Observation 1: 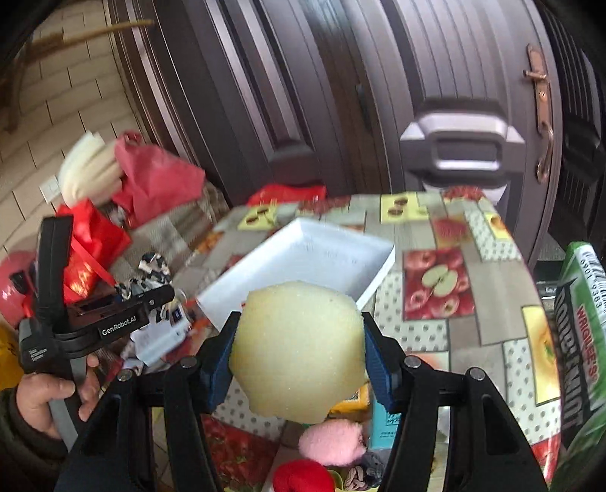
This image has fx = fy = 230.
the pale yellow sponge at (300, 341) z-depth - 3 inches.
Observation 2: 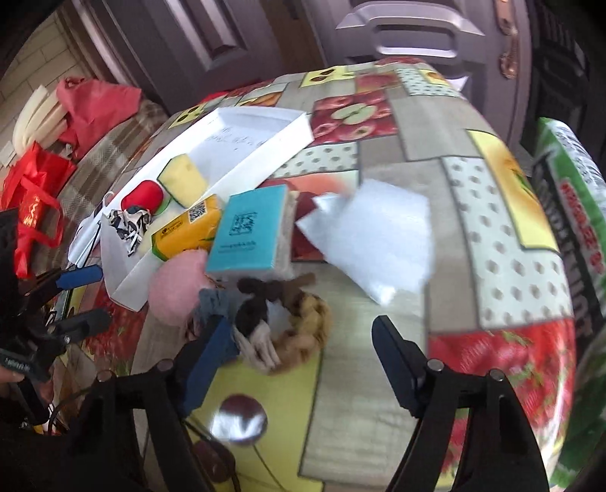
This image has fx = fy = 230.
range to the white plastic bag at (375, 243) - 4 inches.
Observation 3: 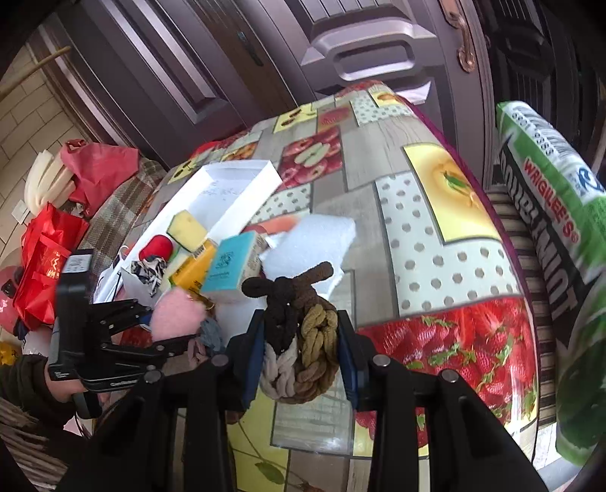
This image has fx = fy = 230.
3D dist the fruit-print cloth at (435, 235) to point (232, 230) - 10 inches.
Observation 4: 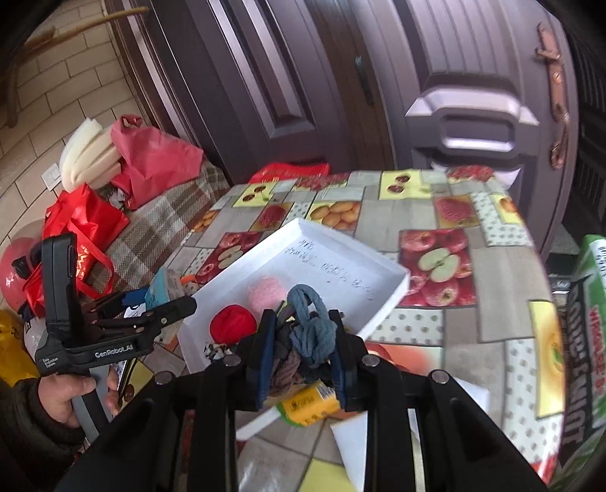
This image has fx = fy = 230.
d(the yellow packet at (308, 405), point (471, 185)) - 20 inches.
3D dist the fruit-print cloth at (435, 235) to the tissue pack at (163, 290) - 16 inches.
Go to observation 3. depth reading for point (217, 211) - 15 inches.
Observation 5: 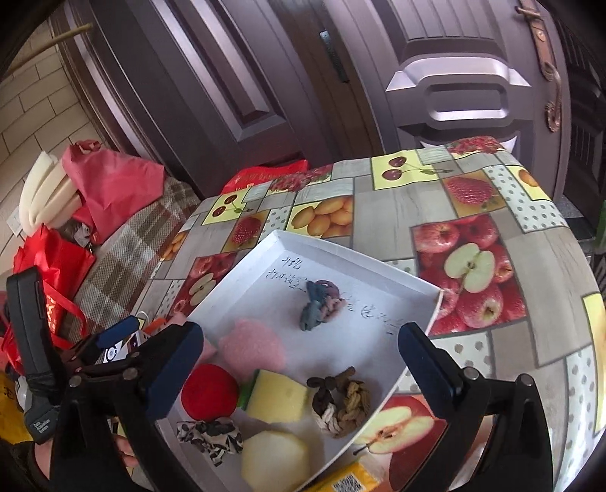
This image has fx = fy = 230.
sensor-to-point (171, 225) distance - 24 inches.
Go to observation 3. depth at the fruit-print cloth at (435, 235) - 7 inches.
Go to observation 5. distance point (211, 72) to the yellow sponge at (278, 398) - 34 inches.
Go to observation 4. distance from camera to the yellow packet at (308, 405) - 7 inches.
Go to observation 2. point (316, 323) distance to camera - 5 inches.
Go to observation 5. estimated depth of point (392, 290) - 9 inches.
